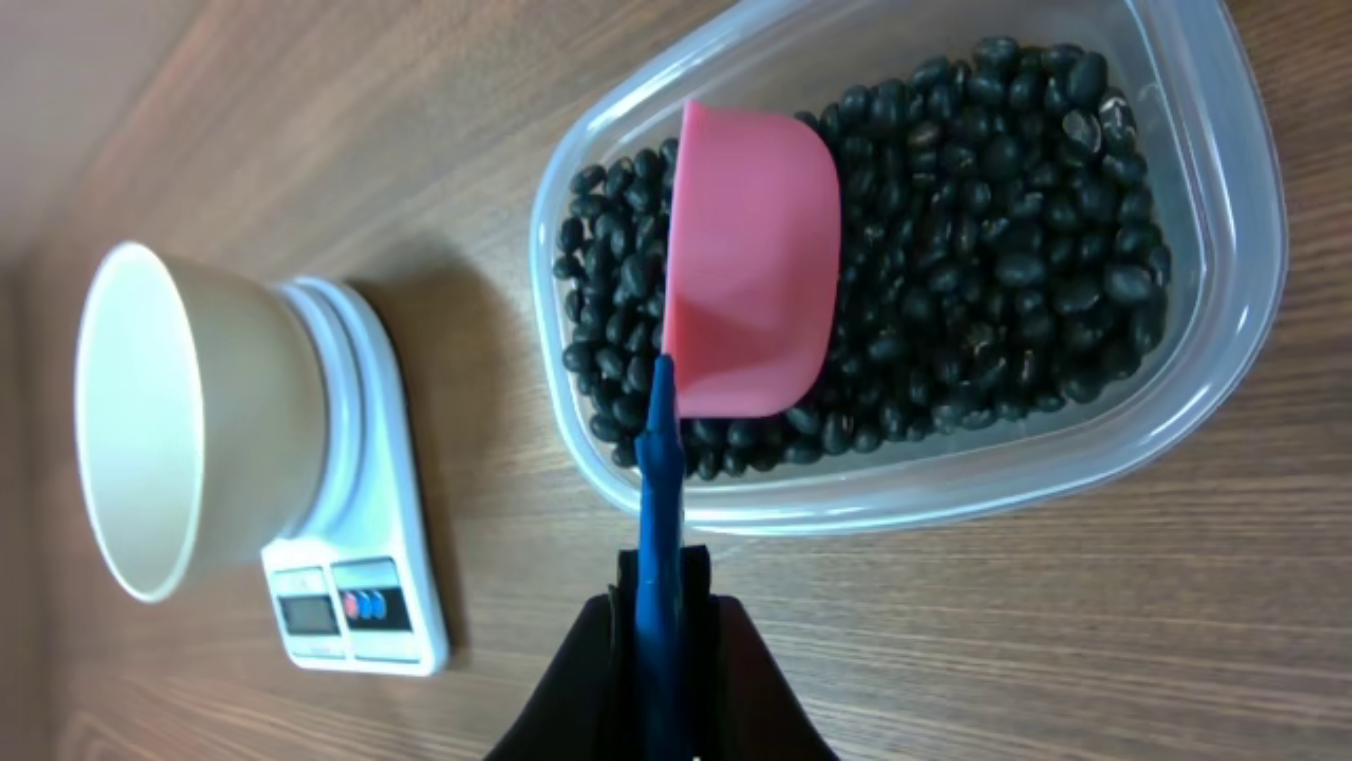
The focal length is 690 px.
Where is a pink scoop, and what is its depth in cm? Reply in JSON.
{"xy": [753, 256], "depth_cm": 13.9}
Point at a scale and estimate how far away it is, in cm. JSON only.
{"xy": [349, 569], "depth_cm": 36.1}
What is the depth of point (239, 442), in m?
0.285
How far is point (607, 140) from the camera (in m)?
0.185
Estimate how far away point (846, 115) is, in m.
0.177
